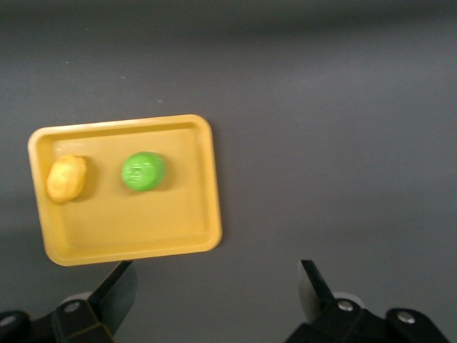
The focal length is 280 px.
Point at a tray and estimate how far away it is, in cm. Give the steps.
Location: (113, 223)
Edges: (36, 199), (216, 179)
Apparent size = √((216 − 36)² + (199 − 179)²) = 181 px
Real size ≈ 33.5 cm
Distance from the camera = focal length × real size / apparent size = 280 × 33.5 / 181 = 51.8 cm
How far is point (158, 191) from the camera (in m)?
0.55
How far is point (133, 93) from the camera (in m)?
0.52
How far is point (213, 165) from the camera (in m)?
0.55
